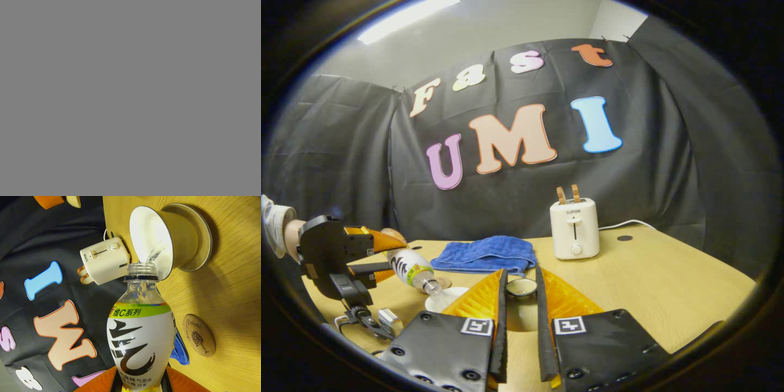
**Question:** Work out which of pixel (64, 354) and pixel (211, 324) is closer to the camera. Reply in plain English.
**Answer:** Pixel (211, 324) is closest.

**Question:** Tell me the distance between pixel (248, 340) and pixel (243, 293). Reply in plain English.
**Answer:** It's about 0.059m.

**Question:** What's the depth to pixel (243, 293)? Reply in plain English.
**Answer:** 0.083m or so.

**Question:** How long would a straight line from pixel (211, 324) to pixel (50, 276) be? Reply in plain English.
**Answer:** They're about 0.800m apart.

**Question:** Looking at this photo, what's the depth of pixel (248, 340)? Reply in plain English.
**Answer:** I'd estimate 0.083m.

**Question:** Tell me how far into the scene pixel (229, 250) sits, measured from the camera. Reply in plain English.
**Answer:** Approximately 0.080m.

